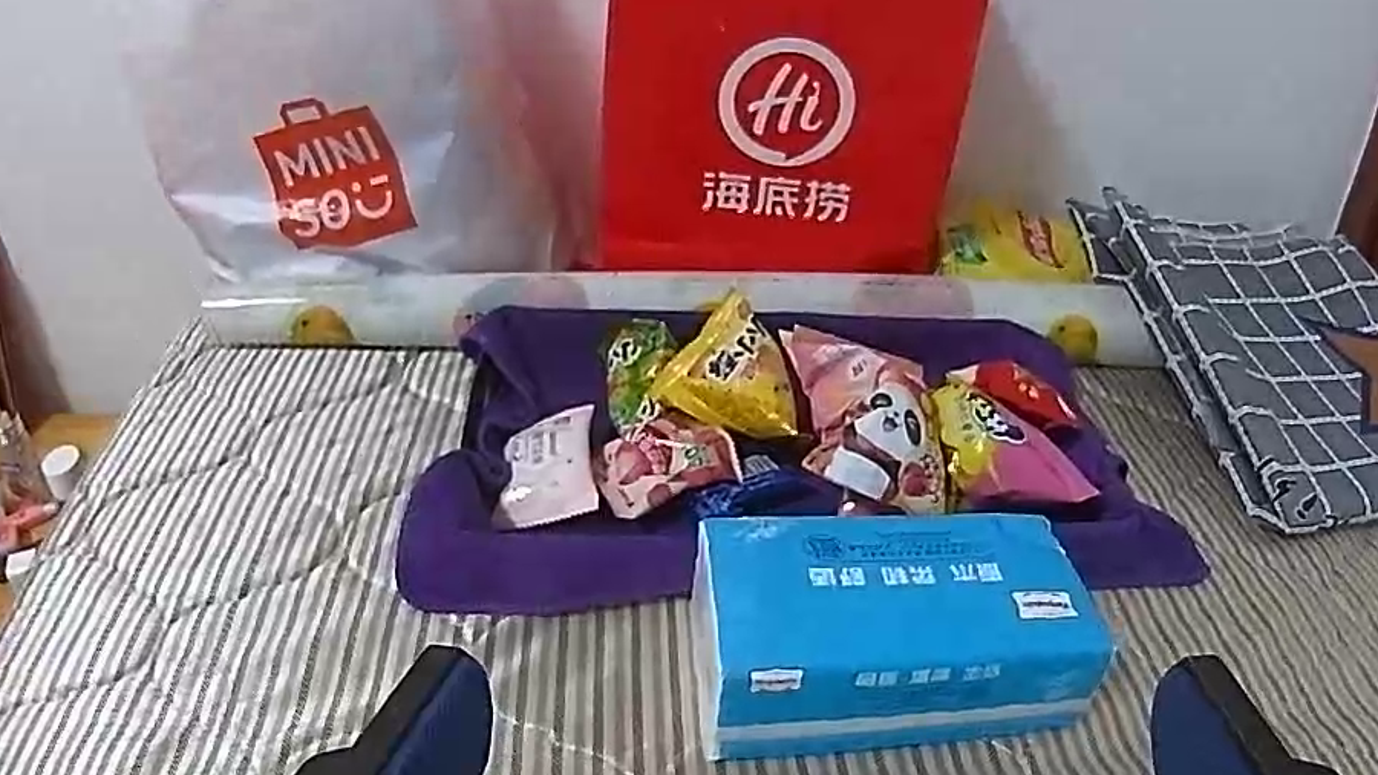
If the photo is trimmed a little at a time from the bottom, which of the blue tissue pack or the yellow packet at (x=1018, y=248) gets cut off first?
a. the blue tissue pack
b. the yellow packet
a. the blue tissue pack
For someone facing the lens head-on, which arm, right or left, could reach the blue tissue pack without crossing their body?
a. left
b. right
a. left
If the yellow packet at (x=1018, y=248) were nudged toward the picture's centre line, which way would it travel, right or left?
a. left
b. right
a. left
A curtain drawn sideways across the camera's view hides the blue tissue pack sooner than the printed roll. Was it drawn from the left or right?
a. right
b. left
a. right
